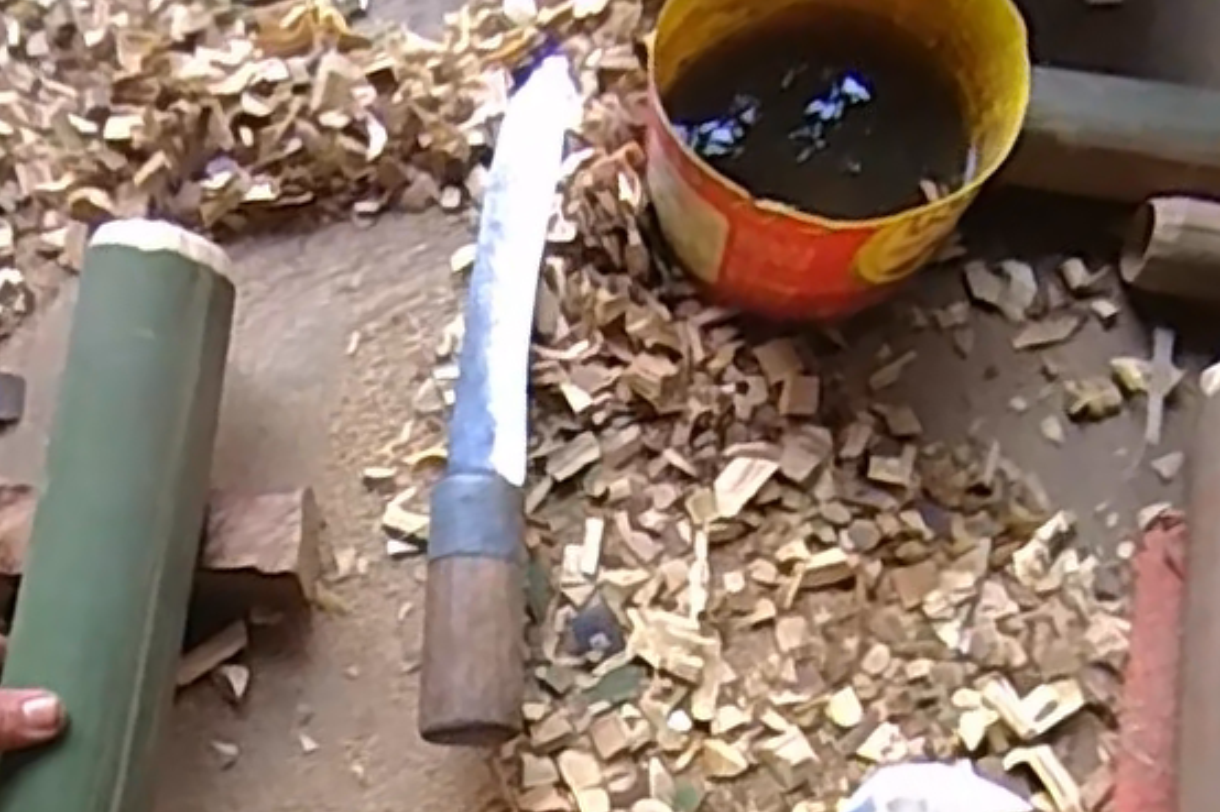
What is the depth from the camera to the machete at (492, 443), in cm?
58.0
